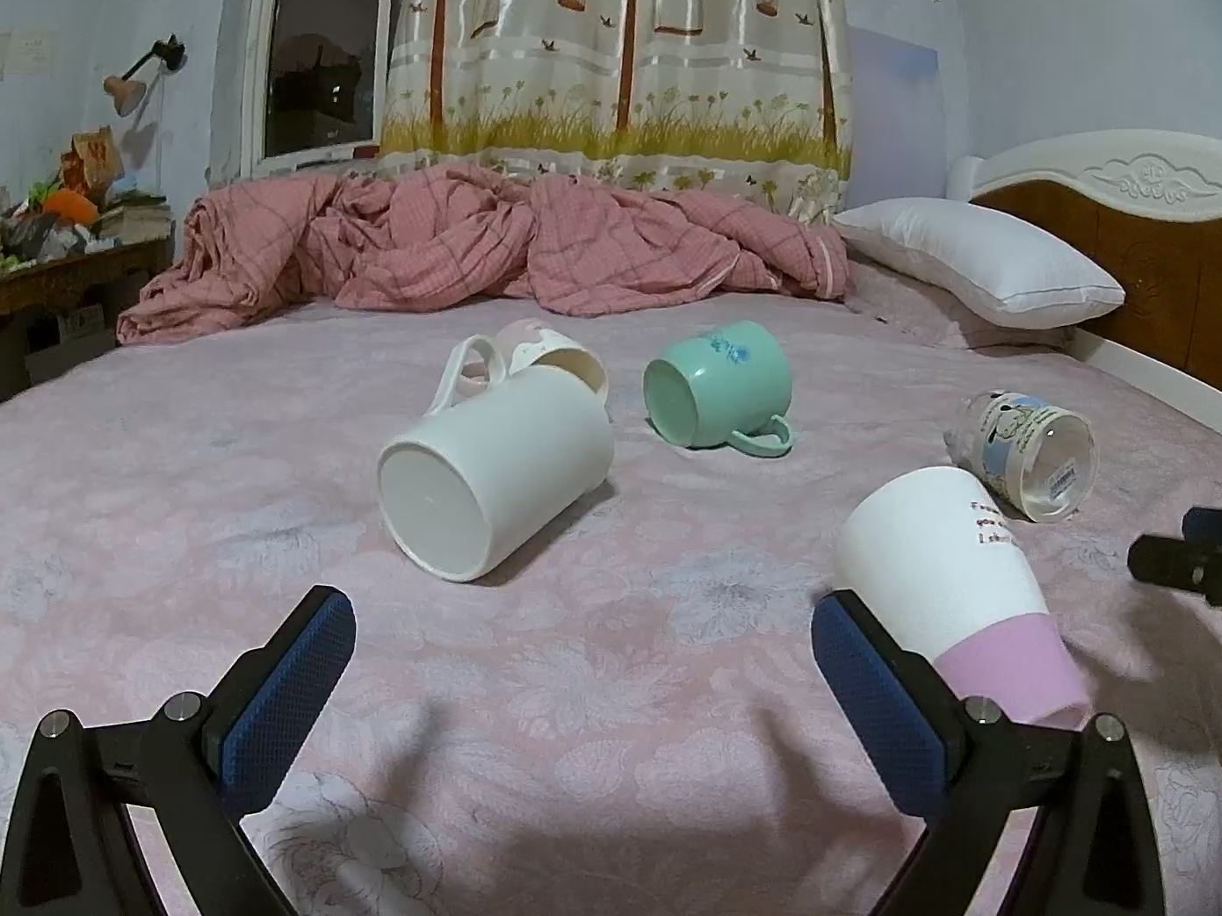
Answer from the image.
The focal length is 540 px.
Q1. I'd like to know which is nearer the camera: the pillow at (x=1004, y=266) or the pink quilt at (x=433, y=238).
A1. pillow

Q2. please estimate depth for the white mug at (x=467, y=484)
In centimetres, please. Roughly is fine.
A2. 22

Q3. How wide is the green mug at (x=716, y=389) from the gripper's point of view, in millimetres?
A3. 118

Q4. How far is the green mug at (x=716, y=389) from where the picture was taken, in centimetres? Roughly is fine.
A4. 38

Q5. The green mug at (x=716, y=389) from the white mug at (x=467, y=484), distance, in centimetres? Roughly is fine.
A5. 22

